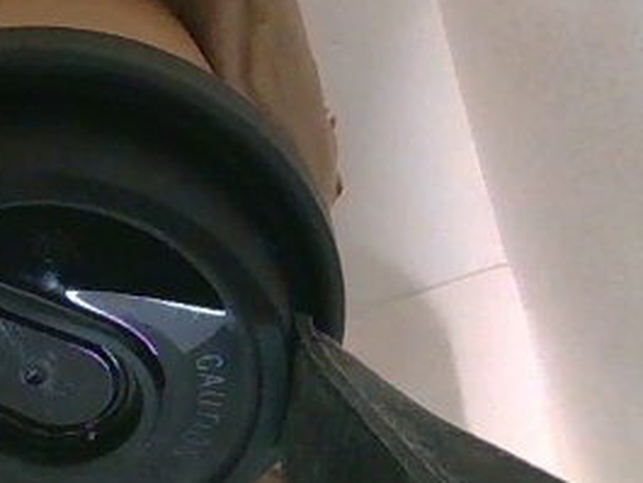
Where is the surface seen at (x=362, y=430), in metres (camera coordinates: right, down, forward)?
(0.003, 0.019, 0.110)

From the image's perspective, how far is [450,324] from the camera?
28.4cm

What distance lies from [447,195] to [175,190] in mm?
155

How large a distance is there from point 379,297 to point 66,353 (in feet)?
0.488

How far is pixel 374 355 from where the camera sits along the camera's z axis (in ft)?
0.936

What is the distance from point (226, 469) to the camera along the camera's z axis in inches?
5.99

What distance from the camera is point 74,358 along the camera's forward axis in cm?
14.0

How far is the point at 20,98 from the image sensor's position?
0.128 meters

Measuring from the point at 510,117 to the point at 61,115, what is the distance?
0.512 feet

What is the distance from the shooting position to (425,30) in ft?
0.843

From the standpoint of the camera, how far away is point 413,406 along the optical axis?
0.386 feet

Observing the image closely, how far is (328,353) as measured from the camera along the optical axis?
13.4 centimetres

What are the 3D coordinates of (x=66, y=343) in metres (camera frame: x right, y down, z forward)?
(-0.034, 0.014, 0.138)

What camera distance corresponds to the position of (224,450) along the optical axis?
5.89 inches

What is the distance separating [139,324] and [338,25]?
0.421 feet

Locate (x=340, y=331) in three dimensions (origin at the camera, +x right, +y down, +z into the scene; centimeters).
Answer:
(0.2, 1.2, 15.1)
